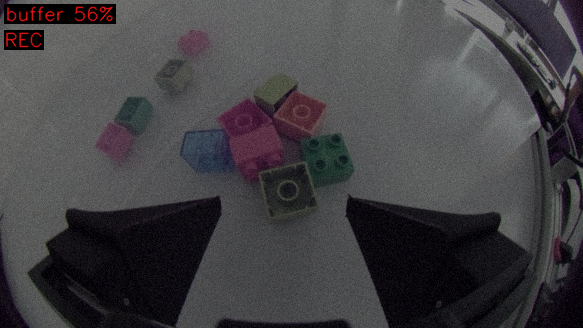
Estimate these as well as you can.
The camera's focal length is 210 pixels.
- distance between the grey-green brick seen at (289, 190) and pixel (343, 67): 6.1 in.
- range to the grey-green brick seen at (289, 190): 5.2 in.
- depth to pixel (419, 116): 7.0 in.
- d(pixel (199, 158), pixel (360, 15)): 13.3 in.
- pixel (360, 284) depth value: 4.4 in.
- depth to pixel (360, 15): 11.2 in.
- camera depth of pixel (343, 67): 8.3 in.
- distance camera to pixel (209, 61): 8.8 in.
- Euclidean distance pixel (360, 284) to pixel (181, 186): 6.0 in.
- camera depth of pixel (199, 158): 5.4 in.
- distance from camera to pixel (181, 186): 5.9 in.
